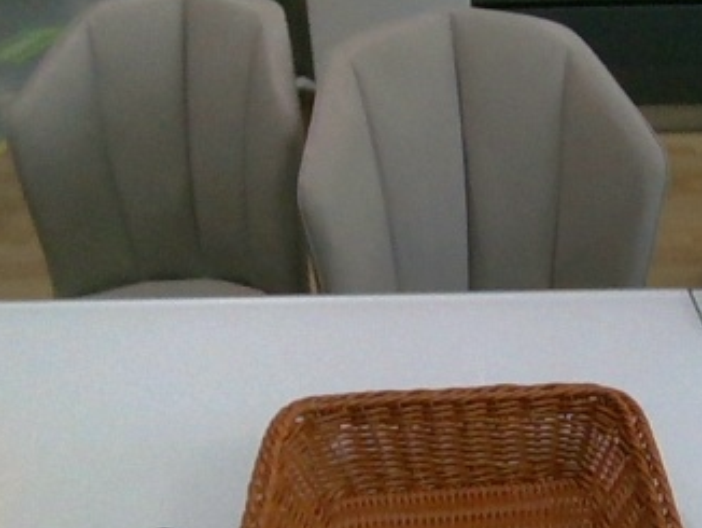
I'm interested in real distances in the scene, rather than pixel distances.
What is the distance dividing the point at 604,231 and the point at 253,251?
24.38 inches

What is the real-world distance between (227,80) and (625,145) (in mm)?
653

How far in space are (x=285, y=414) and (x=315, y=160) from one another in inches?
20.84

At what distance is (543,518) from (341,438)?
14.4 cm

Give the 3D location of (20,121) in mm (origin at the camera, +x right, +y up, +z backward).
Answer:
(-492, 209, -1400)

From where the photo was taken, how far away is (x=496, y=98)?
1.065 meters

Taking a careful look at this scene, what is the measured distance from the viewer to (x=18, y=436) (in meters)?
0.694

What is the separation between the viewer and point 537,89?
3.457ft

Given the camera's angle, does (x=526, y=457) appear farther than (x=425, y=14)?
No

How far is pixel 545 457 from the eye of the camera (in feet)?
1.833

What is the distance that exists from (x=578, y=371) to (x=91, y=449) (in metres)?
0.393

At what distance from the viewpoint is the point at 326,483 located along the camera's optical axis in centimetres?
56.4

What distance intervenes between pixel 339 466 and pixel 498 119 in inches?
24.35

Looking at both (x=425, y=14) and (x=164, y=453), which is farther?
(x=425, y=14)

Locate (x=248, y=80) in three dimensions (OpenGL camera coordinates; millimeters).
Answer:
(-149, 271, -1361)

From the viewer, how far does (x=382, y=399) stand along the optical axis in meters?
0.566

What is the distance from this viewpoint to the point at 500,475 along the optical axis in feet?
1.848

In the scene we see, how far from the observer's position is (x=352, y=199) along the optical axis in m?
1.066

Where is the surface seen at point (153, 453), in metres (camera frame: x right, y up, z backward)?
(-0.147, -0.143, -0.656)

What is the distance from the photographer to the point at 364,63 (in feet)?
3.518
